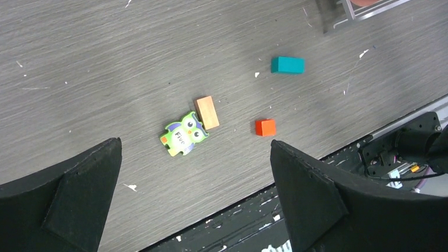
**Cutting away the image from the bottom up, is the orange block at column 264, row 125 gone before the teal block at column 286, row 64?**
yes

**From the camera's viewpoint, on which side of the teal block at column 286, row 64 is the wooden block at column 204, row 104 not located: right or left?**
right

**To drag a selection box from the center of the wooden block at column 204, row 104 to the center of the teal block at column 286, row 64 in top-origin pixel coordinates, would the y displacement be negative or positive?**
negative

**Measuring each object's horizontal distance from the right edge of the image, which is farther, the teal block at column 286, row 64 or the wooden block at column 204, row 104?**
the wooden block

